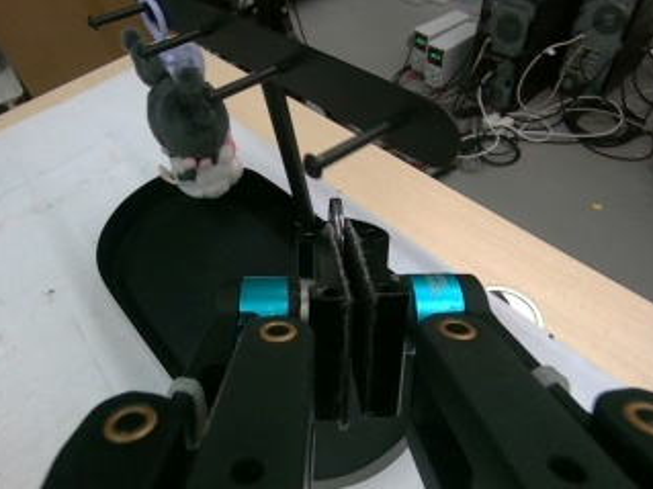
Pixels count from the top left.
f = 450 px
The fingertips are 19.1 cm off the tabletop.
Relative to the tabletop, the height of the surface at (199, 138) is 9.9 cm.
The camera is 28.2 cm above the tabletop.
